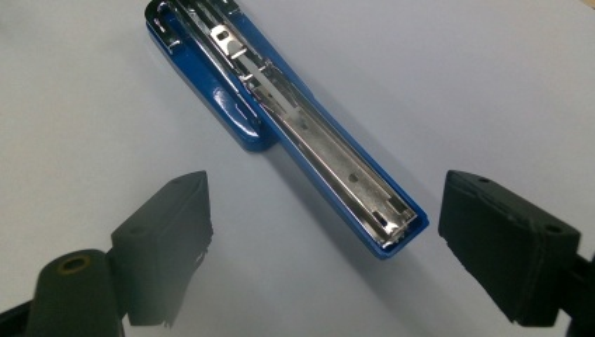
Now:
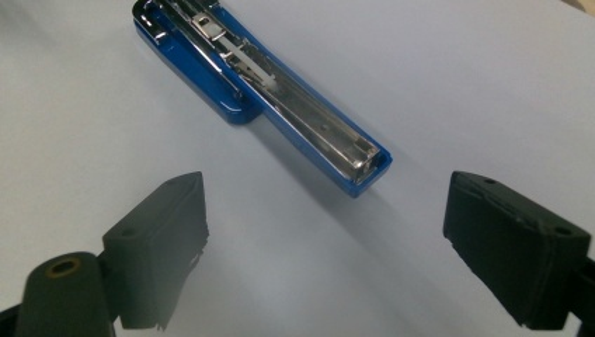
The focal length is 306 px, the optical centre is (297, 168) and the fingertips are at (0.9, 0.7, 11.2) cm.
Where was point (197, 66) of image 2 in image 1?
[211, 81]
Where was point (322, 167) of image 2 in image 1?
[348, 222]
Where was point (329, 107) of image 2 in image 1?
[361, 154]
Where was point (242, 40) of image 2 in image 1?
[264, 60]
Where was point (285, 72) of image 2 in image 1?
[312, 105]
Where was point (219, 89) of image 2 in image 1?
[235, 109]
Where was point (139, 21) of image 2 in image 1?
[152, 26]
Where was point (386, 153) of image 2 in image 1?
[423, 215]
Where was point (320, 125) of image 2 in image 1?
[349, 174]
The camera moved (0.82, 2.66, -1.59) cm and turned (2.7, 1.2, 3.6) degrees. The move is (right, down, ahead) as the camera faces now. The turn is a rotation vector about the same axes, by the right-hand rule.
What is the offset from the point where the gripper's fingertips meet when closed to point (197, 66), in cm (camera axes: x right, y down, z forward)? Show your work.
Same point in image 1: (211, 81)
Lens distortion: small
With the camera's turn undone = (211, 81) rotated by (-2.7, -1.2, -3.6) degrees = (200, 102)
Parallax in y = 102 - 66 = 36 px
Pixels from centre = 102 - 168 = -66 px
Depth = (focal length × move down - pixels from centre × move ahead) / parallax = (306 × 2.66 - (-66) × (-1.59)) / 36 = (813.96 - 104.94) / 36 = 709.02 / 36 = 19.7 cm
Right of the camera = (x - centre x) × depth / focal length = (197 - 297) × 19.7 / 306 = -6.4 cm
Down from the camera = (y - centre y) × depth / focal length = (66 - 168) × 19.7 / 306 = -6.6 cm
Offset = (right, down, depth) - fingertips = (-6.4, -6.6, 19.7) - (0.9, 0.7, 11.2) = (-7.3, -7.3, 8.5) cm
Would closing now pinch that exact spot? no
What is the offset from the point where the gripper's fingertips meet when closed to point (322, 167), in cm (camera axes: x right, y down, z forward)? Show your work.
Same point in image 1: (348, 222)
Lens distortion: small
With the camera's turn undone = (348, 222) rotated by (-2.7, -1.2, -3.6) degrees = (346, 234)
Parallax in y = 234 - 167 = 67 px
Pixels from centre = 234 - 168 = 66 px
Depth = (focal length × move down - pixels from centre × move ahead) / parallax = (306 × 2.66 - 66 × (-1.59)) / 67 = (813.96 - (-104.94)) / 67 = 918.9 / 67 = 13.7 cm
Right of the camera = (x - centre x) × depth / focal length = (322 - 297) × 13.7 / 306 = 1.1 cm
Down from the camera = (y - centre y) × depth / focal length = (167 - 168) × 13.7 / 306 = 0.0 cm
Offset = (right, down, depth) - fingertips = (1.1, 0.0, 13.7) - (0.9, 0.7, 11.2) = (0.2, -0.7, 2.5) cm
Would closing now pinch that exact spot? no
